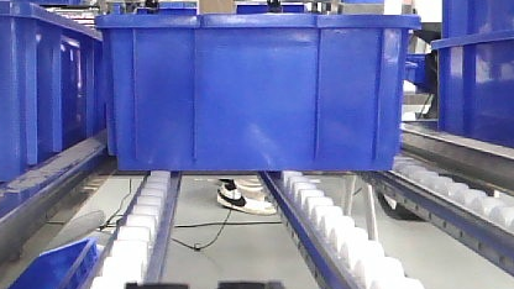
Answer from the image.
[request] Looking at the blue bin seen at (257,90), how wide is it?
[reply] 175mm
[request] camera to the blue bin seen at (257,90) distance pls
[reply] 671mm
